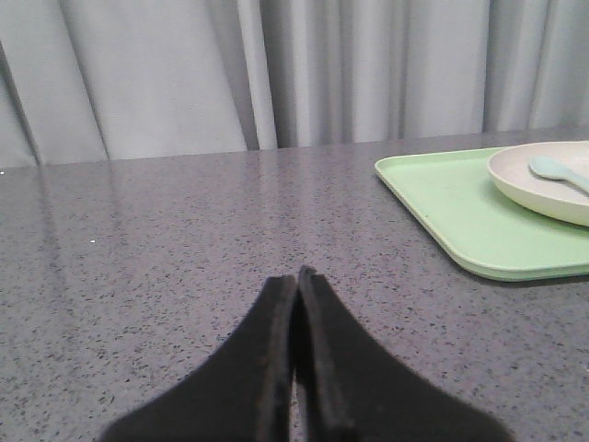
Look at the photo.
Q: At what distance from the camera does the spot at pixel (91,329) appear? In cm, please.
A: About 27 cm.
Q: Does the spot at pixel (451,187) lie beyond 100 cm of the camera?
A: no
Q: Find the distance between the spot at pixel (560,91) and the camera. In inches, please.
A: It's roughly 26 in from the lens.
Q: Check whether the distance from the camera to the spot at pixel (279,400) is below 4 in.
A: yes
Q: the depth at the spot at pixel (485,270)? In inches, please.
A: Its depth is about 11 in.
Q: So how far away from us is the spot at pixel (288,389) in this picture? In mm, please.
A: Around 85 mm.
